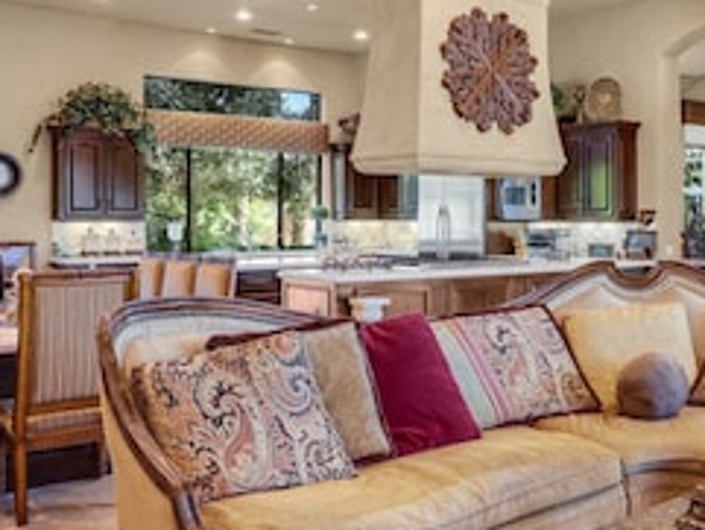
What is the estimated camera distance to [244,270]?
8634 mm

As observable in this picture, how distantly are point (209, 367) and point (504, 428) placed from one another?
116cm

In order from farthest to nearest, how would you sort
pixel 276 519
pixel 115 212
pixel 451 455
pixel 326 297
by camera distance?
pixel 115 212, pixel 326 297, pixel 451 455, pixel 276 519

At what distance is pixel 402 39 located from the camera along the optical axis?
6307mm

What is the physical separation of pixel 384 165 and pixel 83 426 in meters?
3.13

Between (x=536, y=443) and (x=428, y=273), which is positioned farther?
(x=428, y=273)

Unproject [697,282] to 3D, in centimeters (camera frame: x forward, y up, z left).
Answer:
(386, -9, -163)

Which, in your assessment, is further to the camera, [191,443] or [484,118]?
[484,118]

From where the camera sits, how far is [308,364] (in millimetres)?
2913

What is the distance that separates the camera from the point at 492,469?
2759mm

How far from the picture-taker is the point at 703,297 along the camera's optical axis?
12.4 ft

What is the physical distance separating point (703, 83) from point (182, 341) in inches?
366

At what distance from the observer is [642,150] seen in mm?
7816

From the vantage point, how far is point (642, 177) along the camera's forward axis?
7.79 meters

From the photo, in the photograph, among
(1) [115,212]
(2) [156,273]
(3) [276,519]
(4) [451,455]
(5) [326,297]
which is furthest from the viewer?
(1) [115,212]

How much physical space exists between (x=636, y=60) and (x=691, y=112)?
6.54 ft

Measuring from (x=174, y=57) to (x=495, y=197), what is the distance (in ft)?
12.6

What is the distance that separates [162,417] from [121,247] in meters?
7.14

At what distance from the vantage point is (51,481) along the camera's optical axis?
4.63 metres

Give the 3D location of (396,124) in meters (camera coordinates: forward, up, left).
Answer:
(6.32, 1.03, -0.35)

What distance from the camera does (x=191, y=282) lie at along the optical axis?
602cm

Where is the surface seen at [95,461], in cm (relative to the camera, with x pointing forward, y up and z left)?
(471, -96, 122)

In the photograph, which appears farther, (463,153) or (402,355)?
(463,153)
